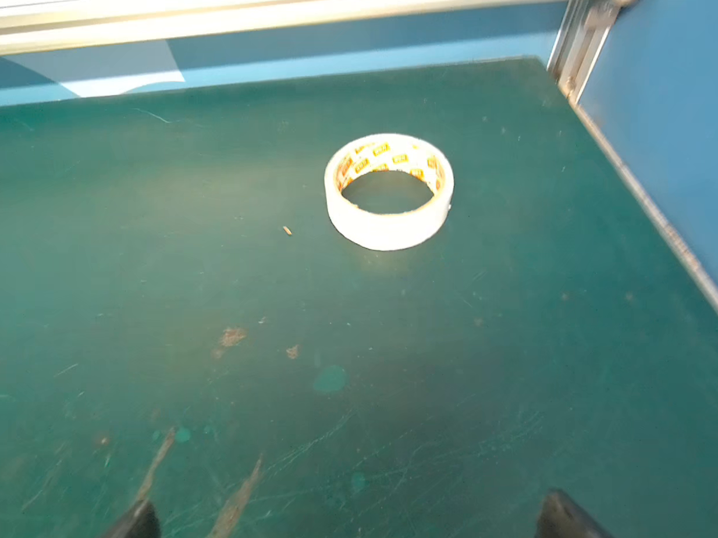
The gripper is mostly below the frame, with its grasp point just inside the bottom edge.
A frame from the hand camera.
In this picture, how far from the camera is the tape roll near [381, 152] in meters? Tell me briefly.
0.312 metres.
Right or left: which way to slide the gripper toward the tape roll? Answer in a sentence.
I'm going with right.
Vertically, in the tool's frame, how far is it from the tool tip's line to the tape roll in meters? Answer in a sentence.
The tape roll is 0.041 metres up.
